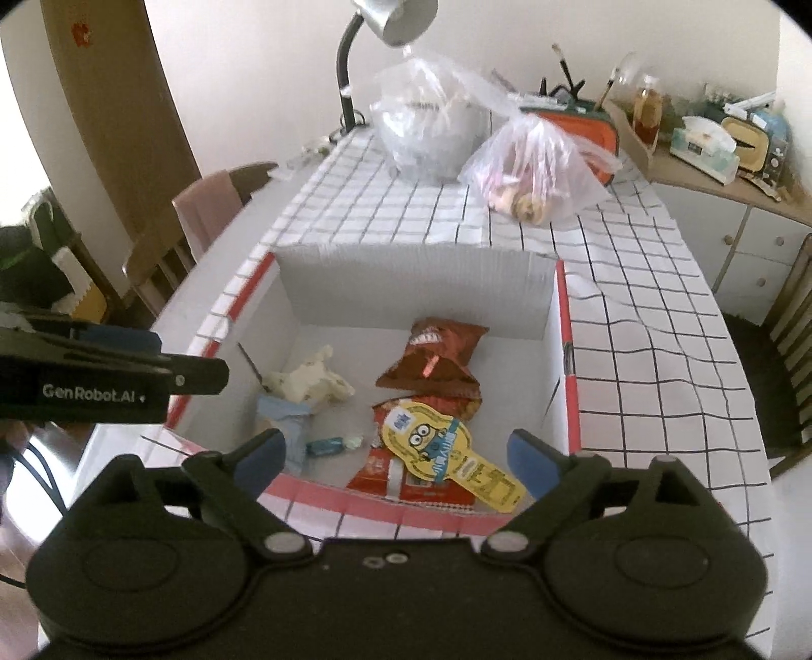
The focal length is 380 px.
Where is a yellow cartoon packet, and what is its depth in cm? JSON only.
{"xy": [432, 443], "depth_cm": 27.7}
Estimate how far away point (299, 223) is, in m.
0.589
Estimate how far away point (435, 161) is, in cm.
58.8
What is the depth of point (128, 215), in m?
1.699
